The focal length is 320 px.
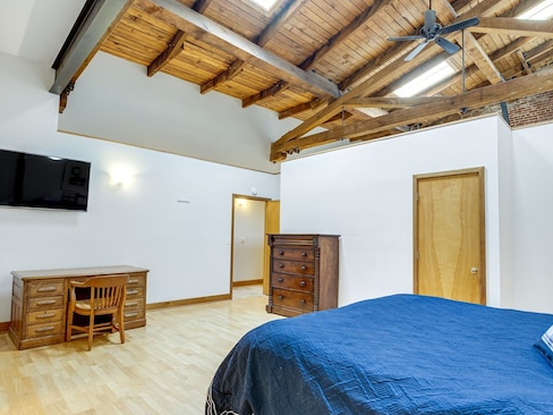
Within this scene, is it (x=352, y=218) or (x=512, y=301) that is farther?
(x=352, y=218)

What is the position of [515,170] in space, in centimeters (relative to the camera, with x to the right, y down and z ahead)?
(299, -46, 397)

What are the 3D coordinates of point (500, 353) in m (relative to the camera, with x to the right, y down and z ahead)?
(0.94, 0.61, 1.30)

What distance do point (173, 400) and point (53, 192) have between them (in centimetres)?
330

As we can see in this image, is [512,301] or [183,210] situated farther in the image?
[183,210]

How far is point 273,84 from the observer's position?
247 inches

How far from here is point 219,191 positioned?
6.14 m

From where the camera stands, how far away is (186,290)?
5569 millimetres

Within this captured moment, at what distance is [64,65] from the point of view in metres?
3.85

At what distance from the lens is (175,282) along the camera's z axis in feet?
17.9

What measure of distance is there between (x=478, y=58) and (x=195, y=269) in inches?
227

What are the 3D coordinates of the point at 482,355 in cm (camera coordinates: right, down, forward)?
(84, 61, 127)

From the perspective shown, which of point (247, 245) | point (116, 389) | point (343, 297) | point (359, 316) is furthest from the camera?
point (247, 245)

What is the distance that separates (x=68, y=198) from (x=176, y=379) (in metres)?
3.01

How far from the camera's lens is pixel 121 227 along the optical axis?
16.2 feet

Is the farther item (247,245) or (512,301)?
(247,245)

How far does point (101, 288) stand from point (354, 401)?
329 centimetres

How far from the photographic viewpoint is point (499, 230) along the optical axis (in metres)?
3.45

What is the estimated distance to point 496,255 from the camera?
3.44 metres

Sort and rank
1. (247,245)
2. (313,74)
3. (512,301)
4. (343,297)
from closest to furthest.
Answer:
(512,301)
(343,297)
(313,74)
(247,245)

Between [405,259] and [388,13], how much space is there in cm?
325

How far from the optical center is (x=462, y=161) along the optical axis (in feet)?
12.3

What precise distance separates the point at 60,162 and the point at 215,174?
2468 mm
